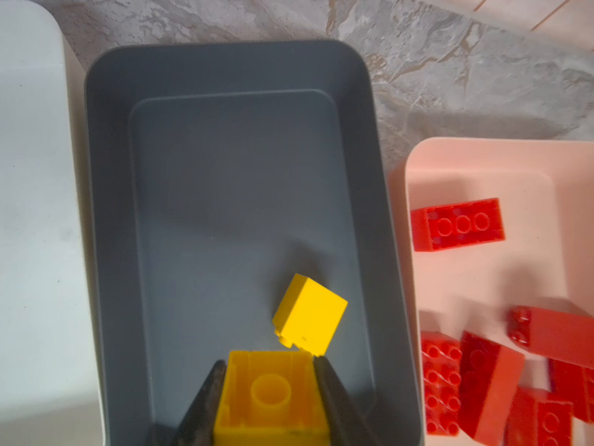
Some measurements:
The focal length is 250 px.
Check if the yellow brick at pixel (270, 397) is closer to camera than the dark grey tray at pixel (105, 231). yep
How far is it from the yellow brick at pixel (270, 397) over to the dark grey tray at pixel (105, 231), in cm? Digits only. 13.5
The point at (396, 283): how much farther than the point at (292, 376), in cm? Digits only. 9.2
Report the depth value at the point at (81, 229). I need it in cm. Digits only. 13.1
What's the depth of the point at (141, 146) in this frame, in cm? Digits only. 18.0
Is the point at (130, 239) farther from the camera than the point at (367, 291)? nope
